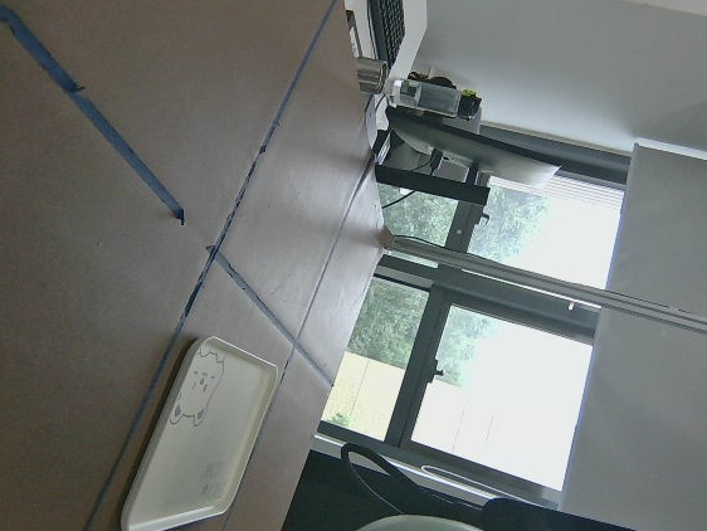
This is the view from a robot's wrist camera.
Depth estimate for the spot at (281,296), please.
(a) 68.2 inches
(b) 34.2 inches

(b)

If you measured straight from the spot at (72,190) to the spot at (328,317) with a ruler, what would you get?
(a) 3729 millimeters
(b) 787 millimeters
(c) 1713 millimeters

(b)

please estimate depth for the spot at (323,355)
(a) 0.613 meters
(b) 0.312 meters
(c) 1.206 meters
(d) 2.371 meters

(c)

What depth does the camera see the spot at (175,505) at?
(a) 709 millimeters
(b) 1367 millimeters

(a)

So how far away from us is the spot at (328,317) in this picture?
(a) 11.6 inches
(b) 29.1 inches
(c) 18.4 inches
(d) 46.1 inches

(d)

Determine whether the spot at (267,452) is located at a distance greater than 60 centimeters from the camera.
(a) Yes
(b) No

(a)

